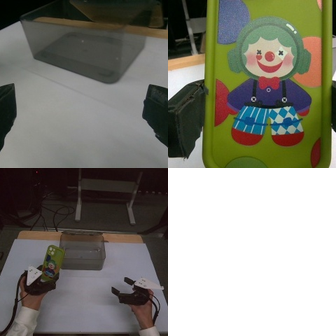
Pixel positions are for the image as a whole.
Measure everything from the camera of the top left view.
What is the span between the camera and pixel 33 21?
28.4 centimetres

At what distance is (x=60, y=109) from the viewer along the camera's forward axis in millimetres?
242

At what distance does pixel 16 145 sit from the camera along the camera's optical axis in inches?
7.83

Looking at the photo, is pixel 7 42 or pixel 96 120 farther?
pixel 7 42

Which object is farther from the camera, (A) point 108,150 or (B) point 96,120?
(B) point 96,120

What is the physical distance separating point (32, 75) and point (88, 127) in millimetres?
174

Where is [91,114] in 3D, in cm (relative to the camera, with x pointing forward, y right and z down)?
(23.1, 1.0, 4.6)

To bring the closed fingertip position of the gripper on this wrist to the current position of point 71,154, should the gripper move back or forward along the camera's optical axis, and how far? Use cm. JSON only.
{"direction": "forward", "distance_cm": 7.5}

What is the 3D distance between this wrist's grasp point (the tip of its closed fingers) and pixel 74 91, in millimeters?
158

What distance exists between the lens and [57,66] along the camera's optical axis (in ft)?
1.077

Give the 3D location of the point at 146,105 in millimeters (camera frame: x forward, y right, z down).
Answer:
(93, 36, 12)

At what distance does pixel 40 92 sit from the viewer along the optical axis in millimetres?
275

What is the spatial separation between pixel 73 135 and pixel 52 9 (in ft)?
1.056

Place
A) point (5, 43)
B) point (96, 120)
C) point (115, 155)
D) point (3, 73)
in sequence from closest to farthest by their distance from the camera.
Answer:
point (115, 155), point (96, 120), point (3, 73), point (5, 43)

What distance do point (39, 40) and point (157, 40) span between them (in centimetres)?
27.2

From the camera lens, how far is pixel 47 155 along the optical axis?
0.616ft

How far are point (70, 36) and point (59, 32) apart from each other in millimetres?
25

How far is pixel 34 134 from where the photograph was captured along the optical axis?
0.688 feet

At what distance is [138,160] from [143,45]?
9.75 inches

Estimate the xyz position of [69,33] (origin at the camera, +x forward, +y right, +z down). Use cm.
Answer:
(25.4, -2.5, -8.5)

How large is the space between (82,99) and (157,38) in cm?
25.4

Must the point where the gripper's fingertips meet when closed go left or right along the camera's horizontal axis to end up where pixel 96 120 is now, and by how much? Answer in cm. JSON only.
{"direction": "right", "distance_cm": 2.4}

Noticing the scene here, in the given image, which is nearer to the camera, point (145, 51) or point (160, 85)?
point (160, 85)

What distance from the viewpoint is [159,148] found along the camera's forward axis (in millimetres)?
189

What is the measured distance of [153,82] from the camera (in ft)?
0.895

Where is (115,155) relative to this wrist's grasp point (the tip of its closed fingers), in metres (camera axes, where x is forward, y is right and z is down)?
(0.073, 0.042, 0.078)

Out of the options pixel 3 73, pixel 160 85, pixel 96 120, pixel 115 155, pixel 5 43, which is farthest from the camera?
pixel 5 43
